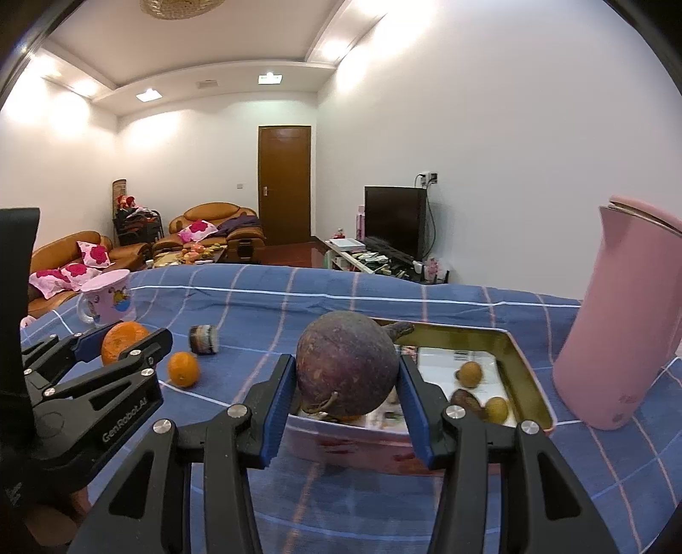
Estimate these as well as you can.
From pixel (403, 173), how far is pixel (275, 290)? Answer in m.
=> approx. 1.80 meters
From pixel (167, 158), how far is pixel (159, 215)? Answer in m.
=> approx. 0.99 meters
From pixel (154, 182), how far is pixel (322, 333)? Answer in m.
=> approx. 4.77 meters
Pixel (275, 290) — depth? Answer in m.
=> approx. 0.35 meters
Who's closer to the camera, pixel (403, 173) or pixel (228, 110)?
=> pixel (403, 173)
